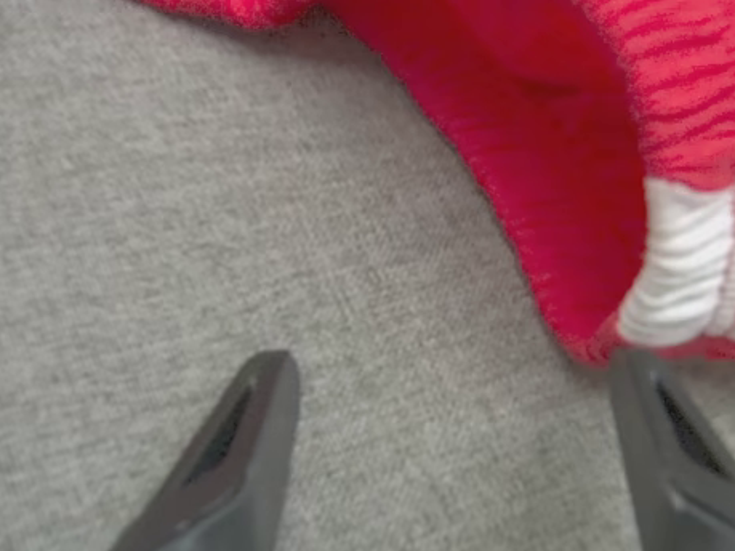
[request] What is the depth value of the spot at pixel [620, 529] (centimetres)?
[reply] 10.6
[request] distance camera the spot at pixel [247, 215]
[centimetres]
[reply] 11.9
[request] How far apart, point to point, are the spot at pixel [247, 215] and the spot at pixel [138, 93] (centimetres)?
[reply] 2.7
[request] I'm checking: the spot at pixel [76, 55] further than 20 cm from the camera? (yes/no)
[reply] No.
